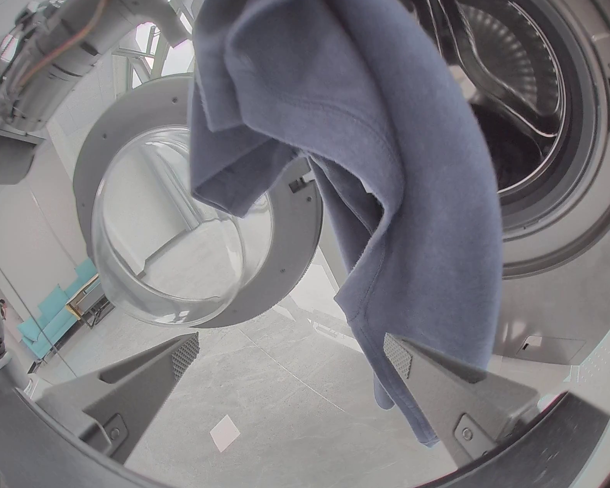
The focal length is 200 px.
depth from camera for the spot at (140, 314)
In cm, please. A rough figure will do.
24 cm.
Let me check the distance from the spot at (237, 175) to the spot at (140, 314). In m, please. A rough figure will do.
0.28 m.
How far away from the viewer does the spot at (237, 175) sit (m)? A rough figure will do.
0.12 m.
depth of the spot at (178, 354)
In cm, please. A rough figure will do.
7 cm.
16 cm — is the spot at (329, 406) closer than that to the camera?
No.
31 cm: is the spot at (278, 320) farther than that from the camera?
Yes.
